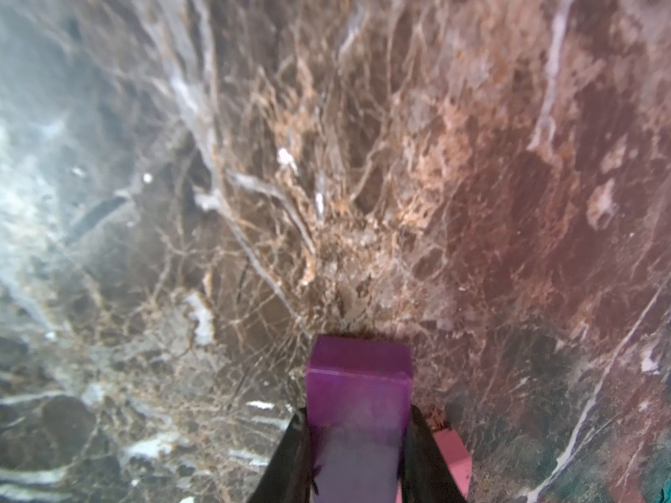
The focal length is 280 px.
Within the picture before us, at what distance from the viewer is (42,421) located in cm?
8.1

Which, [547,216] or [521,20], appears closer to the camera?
[521,20]

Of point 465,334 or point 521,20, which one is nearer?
point 521,20

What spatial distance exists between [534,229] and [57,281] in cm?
13.2

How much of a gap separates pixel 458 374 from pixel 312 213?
85 millimetres

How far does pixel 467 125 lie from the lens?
2.88 inches

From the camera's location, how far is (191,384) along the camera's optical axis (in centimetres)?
8.6

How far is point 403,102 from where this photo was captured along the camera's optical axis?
0.07 metres

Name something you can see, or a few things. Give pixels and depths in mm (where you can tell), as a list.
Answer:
- dark purple rectangular block (358,379): 74 mm
- marble table (388,174): 74 mm
- pink block (453,458)

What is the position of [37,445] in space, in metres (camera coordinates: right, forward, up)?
(-0.083, 0.083, -0.051)

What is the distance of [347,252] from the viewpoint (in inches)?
3.15

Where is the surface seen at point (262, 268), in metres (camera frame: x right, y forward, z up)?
(-0.019, 0.077, -0.004)

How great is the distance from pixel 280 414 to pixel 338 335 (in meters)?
0.04

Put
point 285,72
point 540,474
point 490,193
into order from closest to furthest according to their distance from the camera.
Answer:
1. point 285,72
2. point 490,193
3. point 540,474

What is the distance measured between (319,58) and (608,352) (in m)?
0.17

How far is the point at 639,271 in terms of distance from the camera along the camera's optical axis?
0.357ft

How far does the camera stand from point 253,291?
0.259 ft

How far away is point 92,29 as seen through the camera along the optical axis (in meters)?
0.05
